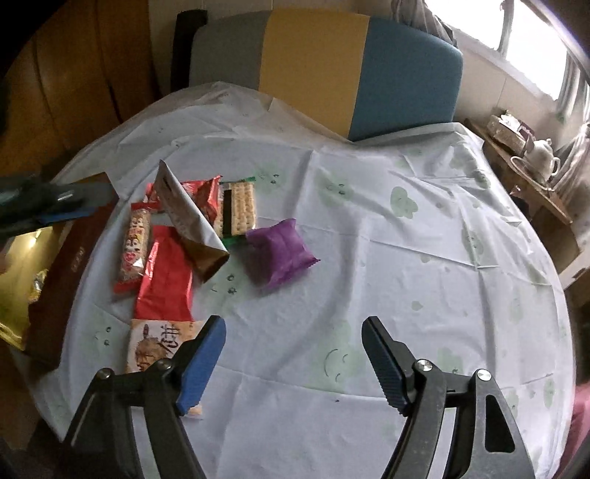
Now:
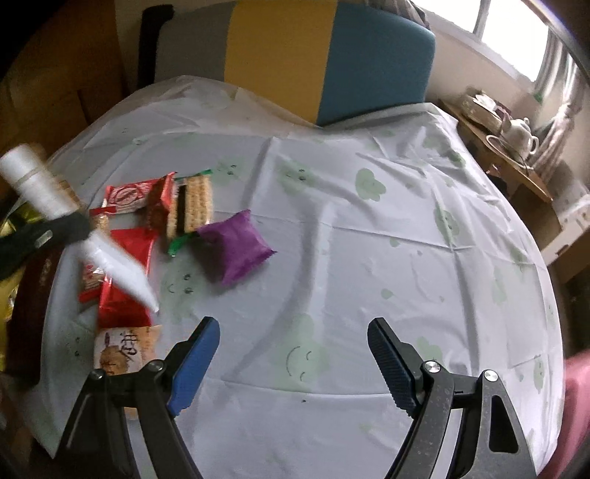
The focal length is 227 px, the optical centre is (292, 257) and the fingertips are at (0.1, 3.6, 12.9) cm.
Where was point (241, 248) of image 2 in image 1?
[287, 254]
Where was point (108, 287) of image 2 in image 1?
[149, 280]
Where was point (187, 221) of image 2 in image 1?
[234, 225]
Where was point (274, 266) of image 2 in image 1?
[316, 273]
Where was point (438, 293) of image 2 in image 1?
[463, 308]
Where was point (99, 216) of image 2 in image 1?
[141, 211]
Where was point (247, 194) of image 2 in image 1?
[291, 204]
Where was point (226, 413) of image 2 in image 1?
[260, 410]
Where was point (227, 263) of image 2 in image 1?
[273, 267]
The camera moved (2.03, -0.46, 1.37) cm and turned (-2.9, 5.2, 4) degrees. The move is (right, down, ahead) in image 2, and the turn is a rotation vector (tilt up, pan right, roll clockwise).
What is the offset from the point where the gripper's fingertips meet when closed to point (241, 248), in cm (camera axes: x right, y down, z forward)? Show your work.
Same point in image 1: (287, 254)
Lens distortion: small
Without the rotation = (287, 254) rotated by (2.9, -5.2, -4) degrees = (266, 244)
Parallax in x = 266 - 241 = 25 px
Pixels from centre = 266 - 292 = -26 px
Depth = (focal length · move right - pixels from centre · move ahead) / parallax = (227 · 2.03 - (-26) · 1.37) / 25 = (460.81 - (-35.62)) / 25 = 496.43 / 25 = 19.9 cm
Right of the camera = (x - centre x) · depth / focal length = (241 - 292) · 19.9 / 227 = -4.5 cm
Down from the camera = (y - centre y) · depth / focal length = (248 - 257) · 19.9 / 227 = -0.8 cm
From the fingertips = (right, down, depth) - fingertips = (-4.5, -0.8, 19.9) - (0.1, 3.6, 12.9) = (-4.6, -4.4, 7.0) cm
Between the fingers? no
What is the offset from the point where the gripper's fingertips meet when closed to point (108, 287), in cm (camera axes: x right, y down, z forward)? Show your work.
Same point in image 1: (149, 280)
Lens distortion: too large to triangulate
Depth ≈ 16.1 cm
Right of the camera ≈ -17.4 cm
Down from the camera ≈ 2.9 cm
From the fingertips = (right, down, depth) - fingertips = (-17.4, 2.9, 16.1) - (0.1, 3.6, 12.9) = (-17.5, -0.7, 3.2) cm
Between the fingers? no
